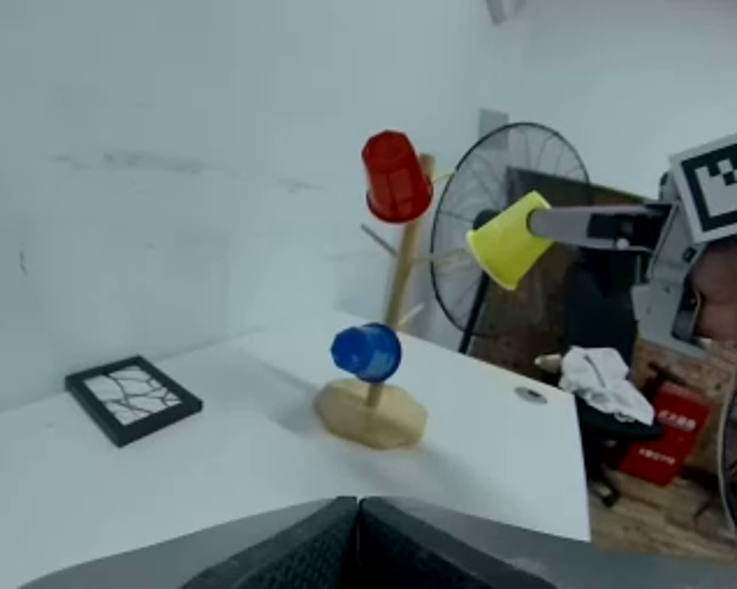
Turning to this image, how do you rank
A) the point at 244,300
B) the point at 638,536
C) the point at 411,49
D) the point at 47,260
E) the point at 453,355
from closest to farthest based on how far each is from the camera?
the point at 47,260 < the point at 244,300 < the point at 453,355 < the point at 411,49 < the point at 638,536

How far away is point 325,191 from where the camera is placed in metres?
0.75

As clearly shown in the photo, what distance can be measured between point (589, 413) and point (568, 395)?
0.92 metres

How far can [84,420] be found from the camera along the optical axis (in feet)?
1.01

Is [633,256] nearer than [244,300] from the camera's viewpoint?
Yes

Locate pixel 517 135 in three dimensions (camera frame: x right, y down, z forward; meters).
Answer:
(0.505, -0.543, 1.109)

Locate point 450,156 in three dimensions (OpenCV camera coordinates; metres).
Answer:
(0.348, -0.586, 1.439)

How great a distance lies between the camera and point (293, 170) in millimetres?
645

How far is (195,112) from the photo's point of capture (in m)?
0.43

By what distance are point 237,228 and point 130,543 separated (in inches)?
18.73

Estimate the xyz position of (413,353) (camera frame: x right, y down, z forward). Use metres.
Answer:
(0.095, 0.123, 0.720)

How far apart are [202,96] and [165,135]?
0.270 feet

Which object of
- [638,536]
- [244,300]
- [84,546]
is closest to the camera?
[84,546]

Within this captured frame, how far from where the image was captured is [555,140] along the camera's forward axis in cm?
113.6

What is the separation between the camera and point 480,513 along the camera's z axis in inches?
12.53

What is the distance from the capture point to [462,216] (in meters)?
1.22

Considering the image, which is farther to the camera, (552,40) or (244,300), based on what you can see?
(552,40)

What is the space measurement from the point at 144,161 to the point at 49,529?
41.8 cm

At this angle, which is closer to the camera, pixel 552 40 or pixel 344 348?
pixel 344 348

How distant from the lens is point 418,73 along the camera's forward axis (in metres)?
0.99

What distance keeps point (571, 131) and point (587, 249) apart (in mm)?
1742

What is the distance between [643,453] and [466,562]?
2.28 meters

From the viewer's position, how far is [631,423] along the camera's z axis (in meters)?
1.29
